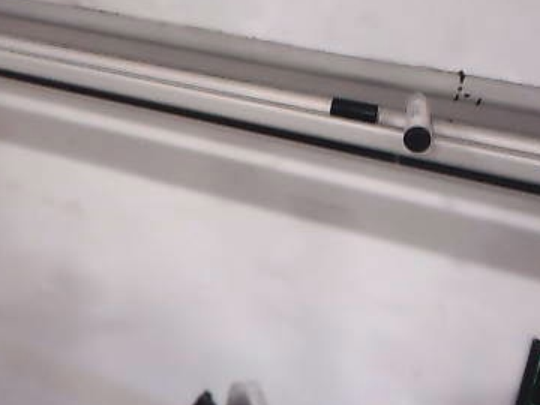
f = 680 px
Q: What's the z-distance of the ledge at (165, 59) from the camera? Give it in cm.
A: around 56 centimetres
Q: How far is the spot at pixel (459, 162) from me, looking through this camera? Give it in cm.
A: around 43 centimetres
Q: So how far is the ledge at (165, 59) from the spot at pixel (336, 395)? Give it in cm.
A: around 59 centimetres
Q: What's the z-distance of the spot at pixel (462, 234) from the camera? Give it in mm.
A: around 834 millimetres
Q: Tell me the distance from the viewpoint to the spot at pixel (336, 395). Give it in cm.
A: around 98 centimetres
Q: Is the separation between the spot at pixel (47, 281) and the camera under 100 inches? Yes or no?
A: yes
